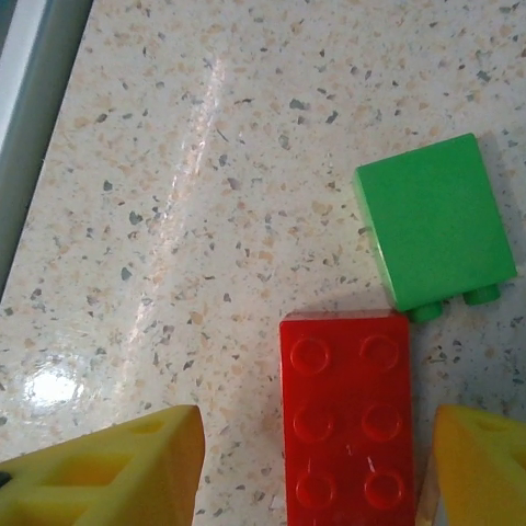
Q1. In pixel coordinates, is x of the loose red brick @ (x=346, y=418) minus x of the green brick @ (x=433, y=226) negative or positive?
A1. negative

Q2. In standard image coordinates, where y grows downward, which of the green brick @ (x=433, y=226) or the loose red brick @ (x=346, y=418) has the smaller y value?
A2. the green brick

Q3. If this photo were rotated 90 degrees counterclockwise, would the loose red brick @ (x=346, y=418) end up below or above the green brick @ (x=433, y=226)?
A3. below

